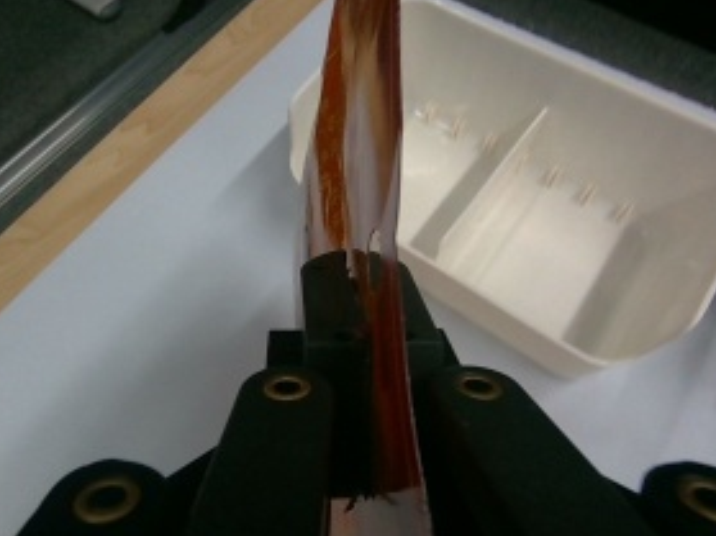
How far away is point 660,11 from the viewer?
1245mm

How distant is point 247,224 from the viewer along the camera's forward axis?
1.276 ft

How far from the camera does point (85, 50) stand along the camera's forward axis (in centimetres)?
131.4

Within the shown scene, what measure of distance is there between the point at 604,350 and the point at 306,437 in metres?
0.314

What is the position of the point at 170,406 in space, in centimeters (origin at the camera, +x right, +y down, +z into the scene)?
(-11.5, 8.5, 32.8)

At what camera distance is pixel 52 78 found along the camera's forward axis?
1.270 meters

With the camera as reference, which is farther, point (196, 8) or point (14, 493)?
point (196, 8)

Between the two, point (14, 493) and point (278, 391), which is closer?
point (278, 391)

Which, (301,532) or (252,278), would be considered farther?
(252,278)

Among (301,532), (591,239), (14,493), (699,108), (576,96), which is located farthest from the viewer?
(699,108)

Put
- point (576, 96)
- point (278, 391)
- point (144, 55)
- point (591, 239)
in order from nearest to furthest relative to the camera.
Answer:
point (278, 391) → point (576, 96) → point (591, 239) → point (144, 55)

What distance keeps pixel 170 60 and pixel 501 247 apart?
46.39 inches

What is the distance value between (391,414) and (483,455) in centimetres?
1.7

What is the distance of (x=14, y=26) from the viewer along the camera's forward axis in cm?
134.2

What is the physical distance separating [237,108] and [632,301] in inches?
12.21

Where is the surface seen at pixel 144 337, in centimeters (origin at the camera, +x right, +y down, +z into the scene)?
(-13.8, 4.5, 34.7)

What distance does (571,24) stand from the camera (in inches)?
55.42

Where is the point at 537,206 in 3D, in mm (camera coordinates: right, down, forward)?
(122, -42, 401)

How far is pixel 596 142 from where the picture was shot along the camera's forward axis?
37.0 cm

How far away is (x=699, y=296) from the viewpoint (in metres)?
0.282

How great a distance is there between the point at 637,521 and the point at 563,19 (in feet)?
5.137

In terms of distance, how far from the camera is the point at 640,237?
1.277ft

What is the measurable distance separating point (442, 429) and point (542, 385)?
29.6cm
